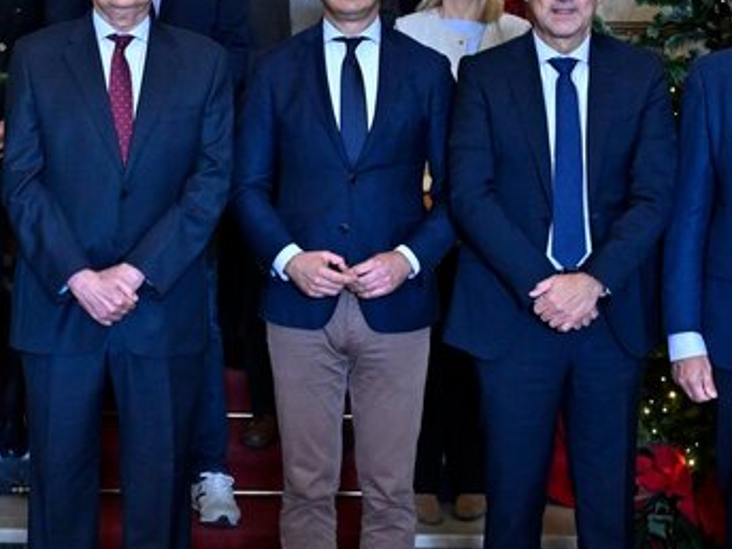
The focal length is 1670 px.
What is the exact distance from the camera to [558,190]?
12.7 feet

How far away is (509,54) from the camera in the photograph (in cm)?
391

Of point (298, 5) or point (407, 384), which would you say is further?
point (298, 5)

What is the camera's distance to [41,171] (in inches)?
152

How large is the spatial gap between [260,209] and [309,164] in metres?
0.15

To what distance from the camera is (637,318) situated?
389 cm

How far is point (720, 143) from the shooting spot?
151 inches

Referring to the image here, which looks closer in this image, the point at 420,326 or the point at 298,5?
the point at 420,326

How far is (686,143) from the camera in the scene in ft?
12.7

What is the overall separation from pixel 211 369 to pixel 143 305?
2.37 ft

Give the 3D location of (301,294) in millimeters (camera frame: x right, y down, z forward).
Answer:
(-151, 46, 3875)

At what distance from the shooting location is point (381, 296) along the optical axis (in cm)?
384

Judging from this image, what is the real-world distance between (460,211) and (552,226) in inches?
8.4

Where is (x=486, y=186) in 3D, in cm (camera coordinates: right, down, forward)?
(28, -20, 387)

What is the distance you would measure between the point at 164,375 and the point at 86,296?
289 mm

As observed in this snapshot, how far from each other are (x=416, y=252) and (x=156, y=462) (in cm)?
78

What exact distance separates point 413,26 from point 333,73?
86cm

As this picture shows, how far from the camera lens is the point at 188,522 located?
13.1 feet

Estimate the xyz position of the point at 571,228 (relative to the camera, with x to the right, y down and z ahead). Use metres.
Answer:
(0.47, -0.11, 3.89)

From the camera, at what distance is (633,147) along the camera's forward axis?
3.90m

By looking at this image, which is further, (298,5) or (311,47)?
(298,5)
